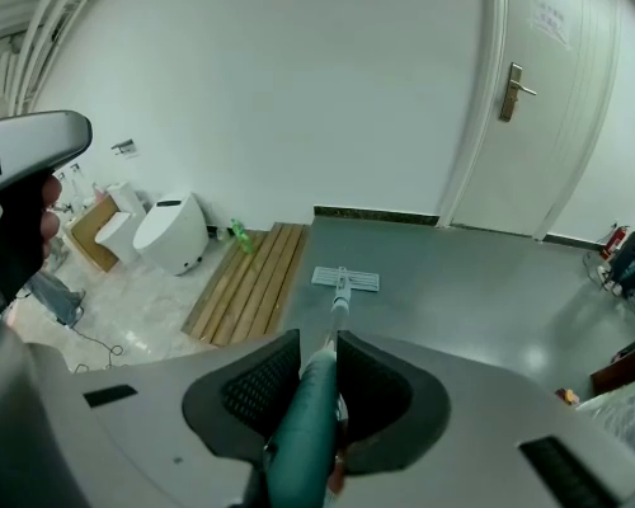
depth at the spot at pixel x=263, y=153 ... 1.27 m.
true distance the spot at pixel x=432, y=172 to the spot at pixel x=306, y=332 ... 1.32 m.
sensor-to-spot at pixel x=147, y=273 distance ... 1.71 m.
